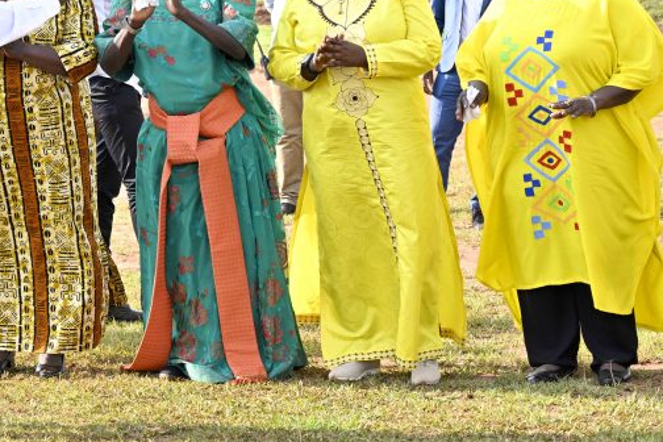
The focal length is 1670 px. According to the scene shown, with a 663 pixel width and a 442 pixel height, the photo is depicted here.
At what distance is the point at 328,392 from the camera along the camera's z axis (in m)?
6.82

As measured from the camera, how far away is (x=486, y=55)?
22.4ft

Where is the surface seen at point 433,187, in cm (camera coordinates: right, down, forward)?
(43, -14, 704)

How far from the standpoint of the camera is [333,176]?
23.0 ft

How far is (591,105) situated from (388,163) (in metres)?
0.92

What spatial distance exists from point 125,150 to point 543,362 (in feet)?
7.91

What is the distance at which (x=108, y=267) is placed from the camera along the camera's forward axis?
7944 mm

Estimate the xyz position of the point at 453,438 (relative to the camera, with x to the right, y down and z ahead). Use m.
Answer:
(0.44, 0.79, 6.08)

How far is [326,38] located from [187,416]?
1583mm

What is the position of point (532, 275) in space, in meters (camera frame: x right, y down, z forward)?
(0.82, 0.22, 6.87)

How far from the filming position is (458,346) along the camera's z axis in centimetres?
762

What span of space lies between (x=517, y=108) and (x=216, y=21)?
132 centimetres

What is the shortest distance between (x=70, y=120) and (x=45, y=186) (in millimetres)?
301

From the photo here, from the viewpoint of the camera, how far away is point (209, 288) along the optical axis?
7181 millimetres

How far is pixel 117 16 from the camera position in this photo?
286 inches

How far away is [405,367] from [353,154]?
988 mm

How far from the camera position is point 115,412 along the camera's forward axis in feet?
21.7

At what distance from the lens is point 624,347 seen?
6849 millimetres
